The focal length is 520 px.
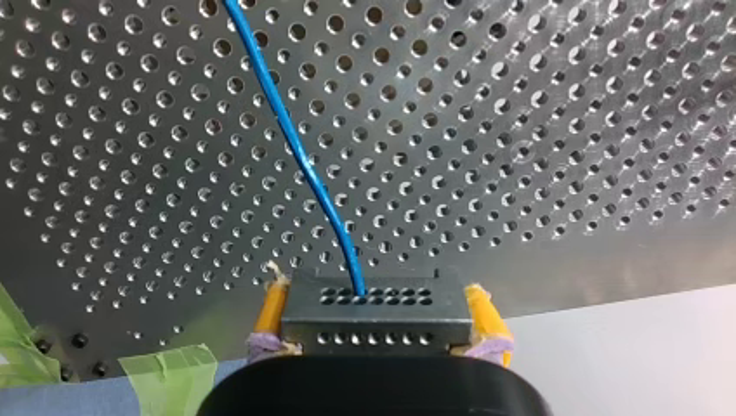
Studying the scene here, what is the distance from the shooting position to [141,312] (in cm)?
36.7

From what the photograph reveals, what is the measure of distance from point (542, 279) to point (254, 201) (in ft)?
0.648

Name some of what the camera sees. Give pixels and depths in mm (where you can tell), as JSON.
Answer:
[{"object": "blue cable", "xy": [299, 160]}, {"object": "grey connector", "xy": [368, 311], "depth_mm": 126}]

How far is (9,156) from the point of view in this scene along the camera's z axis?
304 millimetres

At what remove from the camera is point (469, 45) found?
0.272 meters

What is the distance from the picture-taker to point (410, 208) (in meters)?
0.324

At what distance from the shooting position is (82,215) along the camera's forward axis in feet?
1.081

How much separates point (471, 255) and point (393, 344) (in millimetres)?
226

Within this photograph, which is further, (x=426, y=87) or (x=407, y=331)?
(x=426, y=87)

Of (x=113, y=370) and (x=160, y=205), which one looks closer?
(x=160, y=205)

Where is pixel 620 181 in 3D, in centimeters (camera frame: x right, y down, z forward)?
(15.0, -2.5, 31.5)

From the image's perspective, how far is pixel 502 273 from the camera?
0.351m

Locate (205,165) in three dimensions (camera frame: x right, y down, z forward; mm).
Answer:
(-97, -34, 308)

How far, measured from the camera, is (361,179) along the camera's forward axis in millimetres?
313

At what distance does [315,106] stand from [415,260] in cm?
12.1

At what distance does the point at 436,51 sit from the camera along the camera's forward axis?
0.274 meters

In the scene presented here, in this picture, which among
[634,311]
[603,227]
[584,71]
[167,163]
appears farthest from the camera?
[634,311]

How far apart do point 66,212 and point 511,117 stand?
0.273 meters
